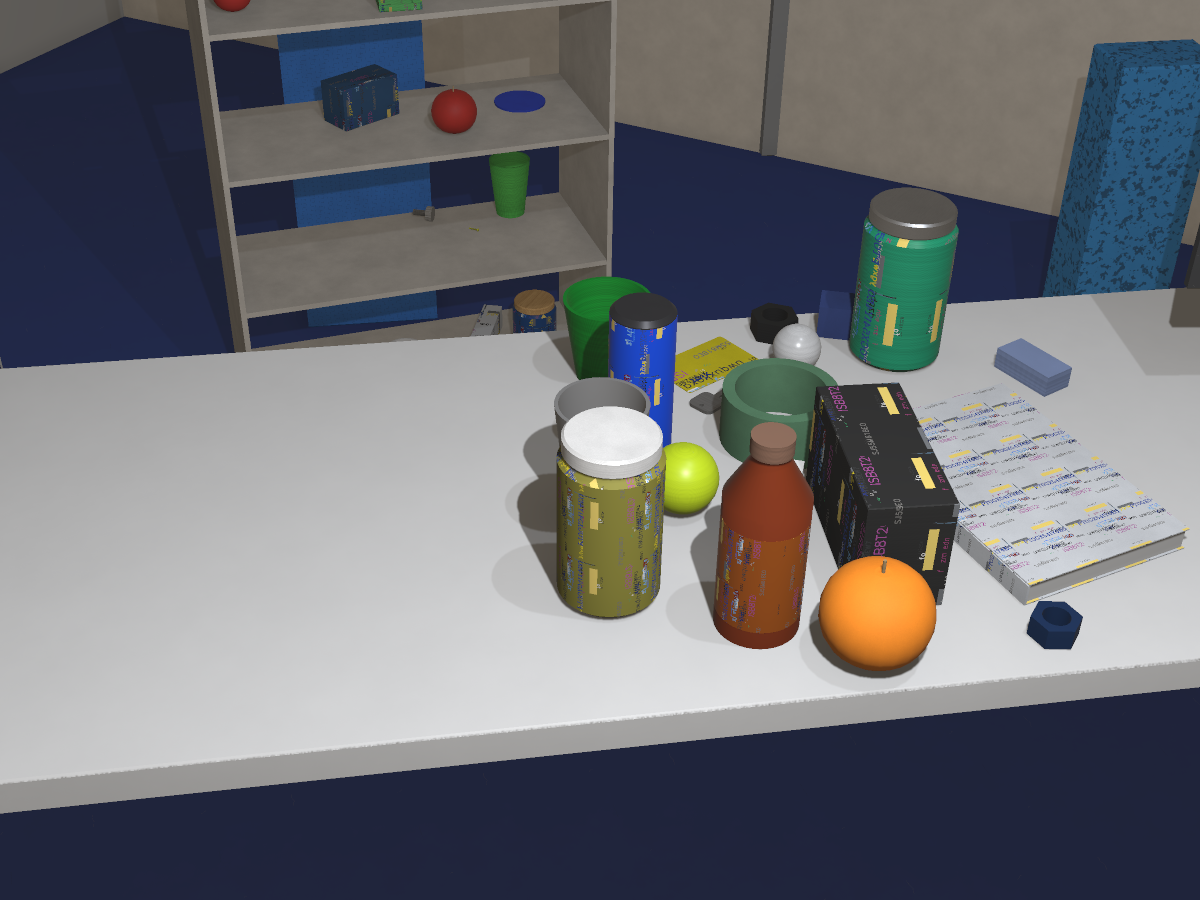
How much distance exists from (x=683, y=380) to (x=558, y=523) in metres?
0.316

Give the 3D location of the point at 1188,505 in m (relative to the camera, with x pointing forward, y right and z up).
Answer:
(1.234, 0.465, -0.044)

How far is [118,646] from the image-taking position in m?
1.084

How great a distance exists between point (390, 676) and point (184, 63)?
365.0 cm

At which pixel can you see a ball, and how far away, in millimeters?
(689, 478), 1179 millimeters

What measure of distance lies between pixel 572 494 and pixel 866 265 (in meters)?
0.426

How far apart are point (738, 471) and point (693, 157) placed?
2.948 m

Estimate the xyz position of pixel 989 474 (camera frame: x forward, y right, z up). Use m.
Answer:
(1.231, 0.307, -0.019)

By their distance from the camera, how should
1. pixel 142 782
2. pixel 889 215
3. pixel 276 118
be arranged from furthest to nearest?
1. pixel 276 118
2. pixel 889 215
3. pixel 142 782

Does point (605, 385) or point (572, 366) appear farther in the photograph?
point (572, 366)

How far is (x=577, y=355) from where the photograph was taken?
1.348 meters

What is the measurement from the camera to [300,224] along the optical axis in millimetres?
3058

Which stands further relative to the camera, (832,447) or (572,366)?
(572,366)

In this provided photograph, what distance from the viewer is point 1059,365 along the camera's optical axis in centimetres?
136.4

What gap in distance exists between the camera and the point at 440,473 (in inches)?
49.40

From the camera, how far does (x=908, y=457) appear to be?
1.122 m

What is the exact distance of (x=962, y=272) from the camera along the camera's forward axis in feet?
11.243

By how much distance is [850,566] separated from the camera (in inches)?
41.75
